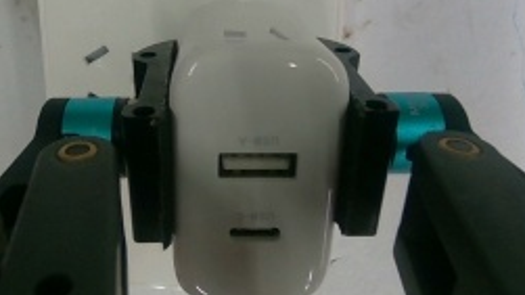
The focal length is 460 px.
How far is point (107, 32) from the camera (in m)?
0.130
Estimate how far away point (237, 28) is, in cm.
9.1
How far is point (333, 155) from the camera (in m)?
0.088
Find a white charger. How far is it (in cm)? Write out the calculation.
Pixel: (258, 78)
Opposite edges: (176, 153), (339, 153)
Apparent size = 339 − 176 = 163 px
True size ≈ 3.1 cm
Depth = focal length × true size / apparent size = 460 × 3.1 / 163 = 8.7 cm
